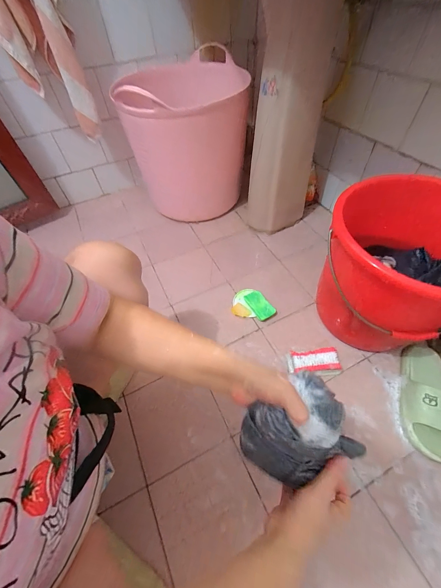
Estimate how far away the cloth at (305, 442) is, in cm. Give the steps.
Opposite edges: (243, 455), (342, 403)
True span ≈ 13.9 cm
Span in the image = sqrt((342 - 243)^2 + (455 - 403)^2) = 112 px
Focal length ≈ 250 px
Distance = focal length * true span / span in the image = 250 * 13.9 / 112 = 31.0 cm
